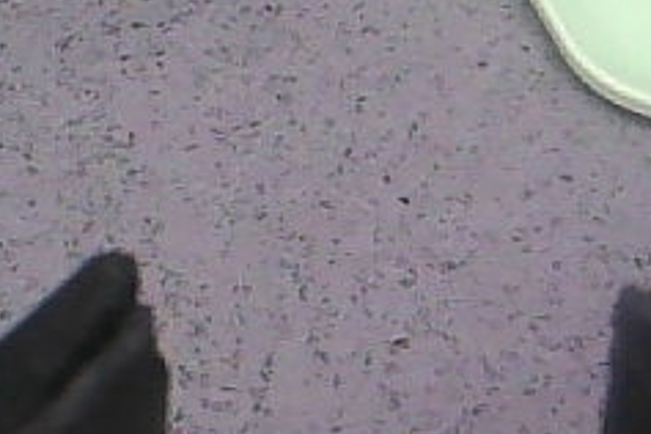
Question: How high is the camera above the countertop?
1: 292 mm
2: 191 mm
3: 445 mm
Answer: 1: 292 mm

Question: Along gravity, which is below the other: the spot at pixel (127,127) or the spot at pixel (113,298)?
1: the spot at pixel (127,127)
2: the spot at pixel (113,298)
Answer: 1: the spot at pixel (127,127)

